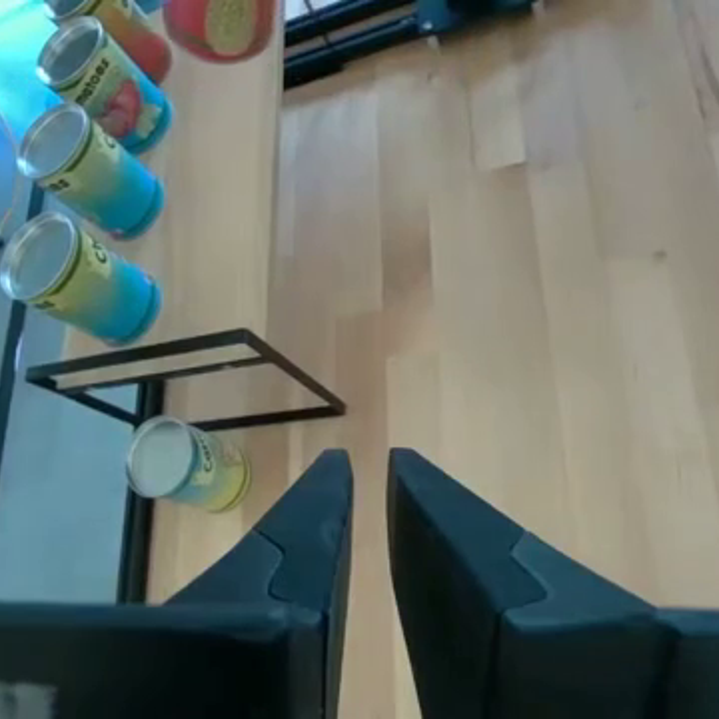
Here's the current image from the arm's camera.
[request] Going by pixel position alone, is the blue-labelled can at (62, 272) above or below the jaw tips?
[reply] Above.
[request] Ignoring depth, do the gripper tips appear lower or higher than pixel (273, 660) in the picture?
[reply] Higher.
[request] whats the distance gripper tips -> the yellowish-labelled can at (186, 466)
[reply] 42.8 centimetres.
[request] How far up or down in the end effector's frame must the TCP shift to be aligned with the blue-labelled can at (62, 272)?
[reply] Down by 3.5 centimetres.
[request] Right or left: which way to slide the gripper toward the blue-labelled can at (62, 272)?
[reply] Left.
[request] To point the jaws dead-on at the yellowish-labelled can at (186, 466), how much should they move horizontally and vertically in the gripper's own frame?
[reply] Left by 10.7 centimetres and down by 19.8 centimetres.
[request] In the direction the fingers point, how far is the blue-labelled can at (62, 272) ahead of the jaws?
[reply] 33.9 centimetres.
